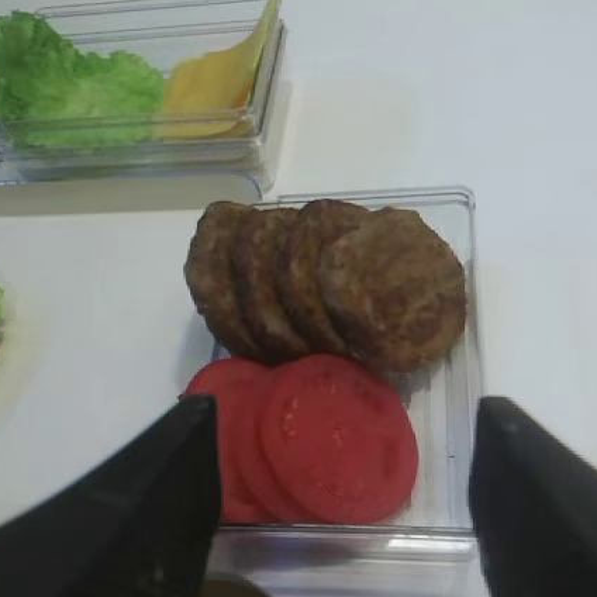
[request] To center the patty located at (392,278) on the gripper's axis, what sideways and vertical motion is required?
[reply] 2.5 centimeters to the right; 5.1 centimeters down
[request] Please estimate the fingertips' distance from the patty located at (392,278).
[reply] 24.3 centimeters
